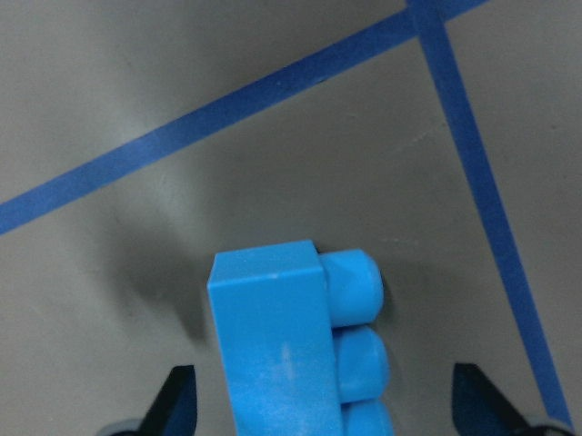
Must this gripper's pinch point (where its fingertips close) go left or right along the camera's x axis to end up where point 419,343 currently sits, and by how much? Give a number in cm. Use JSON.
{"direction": "right", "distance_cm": 4.2}

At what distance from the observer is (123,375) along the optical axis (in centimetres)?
17.3

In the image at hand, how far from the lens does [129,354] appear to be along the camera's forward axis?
0.559 feet

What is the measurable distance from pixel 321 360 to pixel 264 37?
0.364ft

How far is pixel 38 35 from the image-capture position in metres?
0.138

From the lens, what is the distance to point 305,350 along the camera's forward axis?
0.460 ft

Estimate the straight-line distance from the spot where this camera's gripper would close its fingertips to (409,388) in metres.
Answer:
0.050

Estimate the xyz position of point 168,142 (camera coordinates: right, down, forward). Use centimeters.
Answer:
(-4.4, -2.8, 15.0)

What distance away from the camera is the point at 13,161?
0.483 feet

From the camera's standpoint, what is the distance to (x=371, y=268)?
14.7 cm

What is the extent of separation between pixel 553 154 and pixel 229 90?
126 mm

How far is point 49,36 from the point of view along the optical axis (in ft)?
0.453

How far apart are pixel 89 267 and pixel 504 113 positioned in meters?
0.166

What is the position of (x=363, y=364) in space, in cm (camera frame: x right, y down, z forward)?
(2.5, 5.2, 15.2)

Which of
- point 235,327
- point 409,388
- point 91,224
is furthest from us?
point 409,388

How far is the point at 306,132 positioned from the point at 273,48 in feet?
0.101

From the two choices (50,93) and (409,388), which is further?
(409,388)

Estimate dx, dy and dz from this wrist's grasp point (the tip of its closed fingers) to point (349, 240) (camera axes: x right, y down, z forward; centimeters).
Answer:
(1.0, -4.9, 0.6)

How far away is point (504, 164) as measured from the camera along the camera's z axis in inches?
6.41

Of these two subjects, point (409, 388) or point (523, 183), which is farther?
point (409, 388)

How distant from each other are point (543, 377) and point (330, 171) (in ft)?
0.452

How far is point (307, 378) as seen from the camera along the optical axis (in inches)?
5.63

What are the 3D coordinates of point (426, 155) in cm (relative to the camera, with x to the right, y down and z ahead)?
(5.0, -2.4, 15.9)

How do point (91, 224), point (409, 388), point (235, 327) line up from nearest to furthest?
point (235, 327)
point (91, 224)
point (409, 388)

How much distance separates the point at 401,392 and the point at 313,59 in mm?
145

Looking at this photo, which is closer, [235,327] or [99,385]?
[235,327]

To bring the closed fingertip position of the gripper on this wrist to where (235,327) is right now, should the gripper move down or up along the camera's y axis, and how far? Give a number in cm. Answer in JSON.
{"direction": "up", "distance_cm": 2.3}
